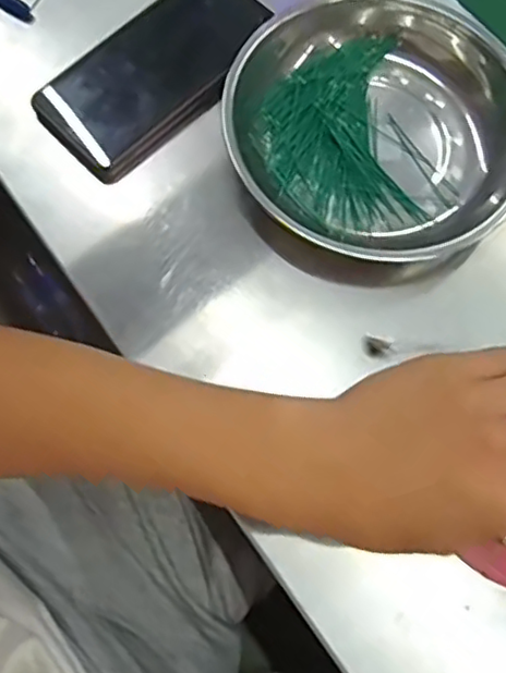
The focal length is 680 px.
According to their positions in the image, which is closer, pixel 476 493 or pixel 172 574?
pixel 476 493

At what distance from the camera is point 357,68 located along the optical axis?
0.445m

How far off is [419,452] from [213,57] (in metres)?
0.286

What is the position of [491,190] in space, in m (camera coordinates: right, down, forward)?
(0.144, -0.089, 0.405)

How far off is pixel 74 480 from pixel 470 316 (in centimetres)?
28.4

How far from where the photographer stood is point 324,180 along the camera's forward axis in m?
0.429

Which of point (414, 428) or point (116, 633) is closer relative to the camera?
point (414, 428)

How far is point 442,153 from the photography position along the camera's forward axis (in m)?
0.439

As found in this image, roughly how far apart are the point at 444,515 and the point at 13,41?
0.404 m

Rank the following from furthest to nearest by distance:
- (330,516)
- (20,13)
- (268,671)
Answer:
(268,671) > (20,13) > (330,516)

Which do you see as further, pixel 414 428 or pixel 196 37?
pixel 196 37

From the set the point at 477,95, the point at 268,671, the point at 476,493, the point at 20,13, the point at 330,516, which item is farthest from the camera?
the point at 268,671

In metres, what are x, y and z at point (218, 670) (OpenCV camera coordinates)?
(-0.024, 0.231, 0.507)

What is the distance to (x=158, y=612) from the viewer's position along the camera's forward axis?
48.6 centimetres

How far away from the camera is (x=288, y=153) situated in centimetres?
43.1

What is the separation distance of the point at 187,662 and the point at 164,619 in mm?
36

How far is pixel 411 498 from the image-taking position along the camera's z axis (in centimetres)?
30.8

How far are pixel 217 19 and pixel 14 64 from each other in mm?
142

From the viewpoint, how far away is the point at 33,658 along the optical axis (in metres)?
0.403

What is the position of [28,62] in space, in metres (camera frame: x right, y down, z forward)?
(-0.153, -0.188, 0.449)

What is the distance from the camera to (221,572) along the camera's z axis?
501 mm

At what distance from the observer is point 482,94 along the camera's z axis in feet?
1.332
